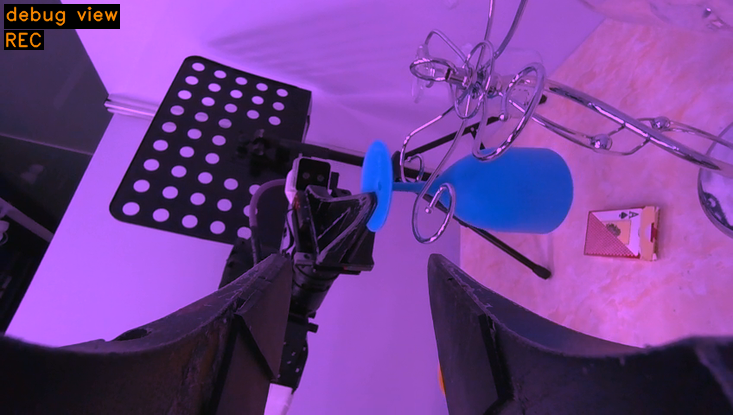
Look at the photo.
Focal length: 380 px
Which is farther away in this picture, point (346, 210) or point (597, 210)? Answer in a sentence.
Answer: Of point (346, 210) and point (597, 210), the more remote from the camera is point (597, 210).
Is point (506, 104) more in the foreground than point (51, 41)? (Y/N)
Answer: Y
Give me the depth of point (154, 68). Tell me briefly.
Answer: The distance between the lens and point (154, 68) is 825 millimetres.
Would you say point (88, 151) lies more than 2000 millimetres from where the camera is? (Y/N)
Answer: N
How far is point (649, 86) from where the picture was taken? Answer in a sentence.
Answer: The distance between the camera and point (649, 86) comes out to 501 millimetres.
